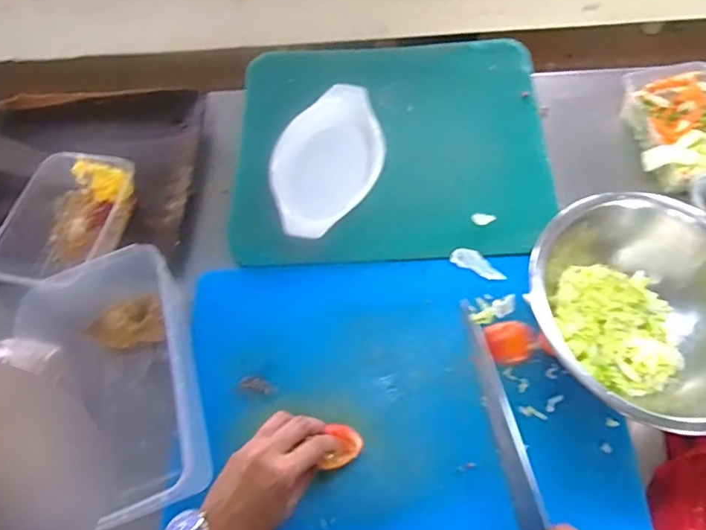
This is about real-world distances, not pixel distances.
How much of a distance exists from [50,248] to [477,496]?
55.8 centimetres

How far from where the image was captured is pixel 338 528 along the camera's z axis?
1.724 ft

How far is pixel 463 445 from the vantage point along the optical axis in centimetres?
54.1

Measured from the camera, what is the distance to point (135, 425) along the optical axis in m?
0.58

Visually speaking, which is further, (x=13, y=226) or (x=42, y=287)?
(x=13, y=226)

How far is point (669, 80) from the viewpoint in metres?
0.68

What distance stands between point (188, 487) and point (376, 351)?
0.22 m

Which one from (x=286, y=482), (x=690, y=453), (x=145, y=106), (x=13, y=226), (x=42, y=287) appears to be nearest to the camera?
(x=286, y=482)

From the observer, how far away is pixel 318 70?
725mm

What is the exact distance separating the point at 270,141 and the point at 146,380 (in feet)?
1.01

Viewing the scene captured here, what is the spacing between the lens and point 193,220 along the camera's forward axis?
2.303 feet

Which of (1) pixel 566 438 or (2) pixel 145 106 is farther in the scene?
(2) pixel 145 106

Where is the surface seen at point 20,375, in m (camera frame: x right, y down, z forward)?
(-0.338, 0.112, 0.595)

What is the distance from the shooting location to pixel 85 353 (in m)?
0.61

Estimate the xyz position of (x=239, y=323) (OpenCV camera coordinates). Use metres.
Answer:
(-0.119, 0.062, 0.605)

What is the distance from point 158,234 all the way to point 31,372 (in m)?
0.20

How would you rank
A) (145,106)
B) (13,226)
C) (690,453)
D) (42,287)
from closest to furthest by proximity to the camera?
(690,453), (42,287), (13,226), (145,106)

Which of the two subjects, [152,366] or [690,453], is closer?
[690,453]

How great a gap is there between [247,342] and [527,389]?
0.29m

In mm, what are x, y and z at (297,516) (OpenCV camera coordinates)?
(-51, 233, 527)

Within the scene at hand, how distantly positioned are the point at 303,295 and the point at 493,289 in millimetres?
210

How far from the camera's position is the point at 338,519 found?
52.8 centimetres

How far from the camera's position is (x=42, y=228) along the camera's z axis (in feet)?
2.34
